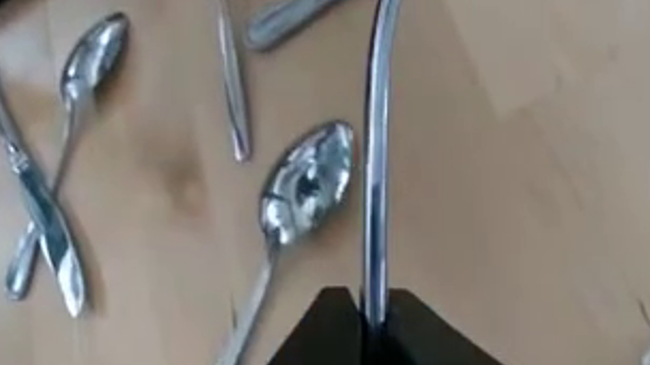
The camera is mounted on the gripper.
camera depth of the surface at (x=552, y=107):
271 millimeters
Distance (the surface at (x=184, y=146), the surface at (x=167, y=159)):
13 millimeters
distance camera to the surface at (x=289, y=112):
337 millimeters
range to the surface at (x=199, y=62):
376 millimeters
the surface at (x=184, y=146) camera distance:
367 millimeters
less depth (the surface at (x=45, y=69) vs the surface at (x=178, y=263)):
the surface at (x=178, y=263)
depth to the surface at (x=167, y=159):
372 millimeters
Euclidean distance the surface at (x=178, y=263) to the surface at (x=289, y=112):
96 millimeters
